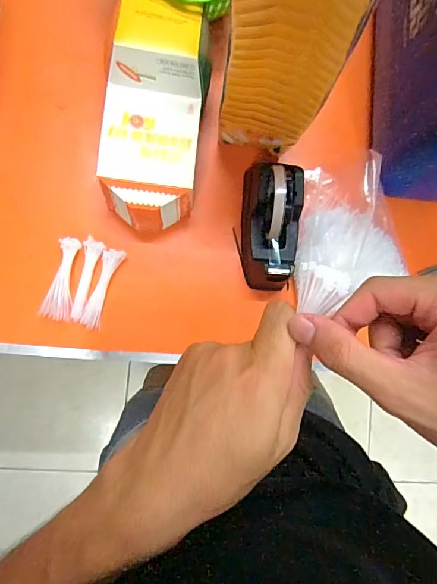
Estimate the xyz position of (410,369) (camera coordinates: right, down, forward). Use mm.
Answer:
(88, 35, 186)

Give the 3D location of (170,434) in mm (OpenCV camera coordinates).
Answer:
(-25, 74, 216)

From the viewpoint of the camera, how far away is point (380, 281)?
20.3cm

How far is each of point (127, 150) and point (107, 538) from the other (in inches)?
15.13

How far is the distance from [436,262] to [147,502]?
51.7cm

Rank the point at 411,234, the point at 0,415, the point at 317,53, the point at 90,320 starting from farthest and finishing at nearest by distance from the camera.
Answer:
the point at 0,415, the point at 411,234, the point at 90,320, the point at 317,53

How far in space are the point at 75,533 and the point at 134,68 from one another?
1.438 feet

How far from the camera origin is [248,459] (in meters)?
0.205

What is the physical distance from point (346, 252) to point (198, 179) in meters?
0.212

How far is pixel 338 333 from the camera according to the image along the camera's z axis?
7.75 inches

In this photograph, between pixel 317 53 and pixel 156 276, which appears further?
pixel 156 276

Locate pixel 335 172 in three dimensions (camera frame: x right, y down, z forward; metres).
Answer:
(0.162, -0.165, 0.564)

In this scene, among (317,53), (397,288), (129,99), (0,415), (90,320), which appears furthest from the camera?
(0,415)

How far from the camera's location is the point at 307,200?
56.5cm

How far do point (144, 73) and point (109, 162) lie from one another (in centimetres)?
10.4

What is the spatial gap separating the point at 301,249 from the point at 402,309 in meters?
0.345

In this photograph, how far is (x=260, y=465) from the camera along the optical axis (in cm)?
20.9

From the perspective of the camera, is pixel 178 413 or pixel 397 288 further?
pixel 178 413

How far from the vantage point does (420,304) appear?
190mm

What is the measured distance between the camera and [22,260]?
0.542 m

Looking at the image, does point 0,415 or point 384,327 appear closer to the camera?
point 384,327

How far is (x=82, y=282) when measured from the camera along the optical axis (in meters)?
0.512

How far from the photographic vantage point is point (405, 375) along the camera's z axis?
0.186 m
